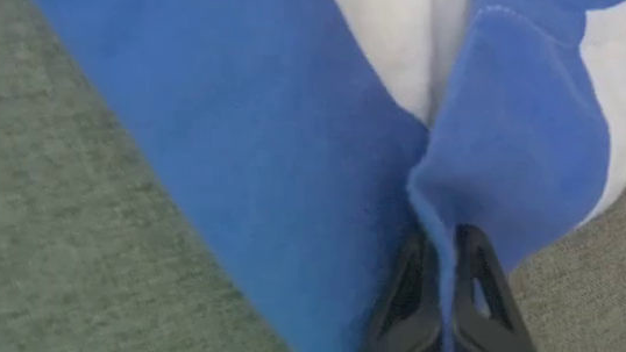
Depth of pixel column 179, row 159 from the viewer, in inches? roughly 4.7in
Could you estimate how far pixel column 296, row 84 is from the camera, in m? roughly 0.114m
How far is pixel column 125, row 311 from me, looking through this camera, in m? roughly 0.115m
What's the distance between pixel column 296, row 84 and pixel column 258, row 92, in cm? roughly 0.7cm
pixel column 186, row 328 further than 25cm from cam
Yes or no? no
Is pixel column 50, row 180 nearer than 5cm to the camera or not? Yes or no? no
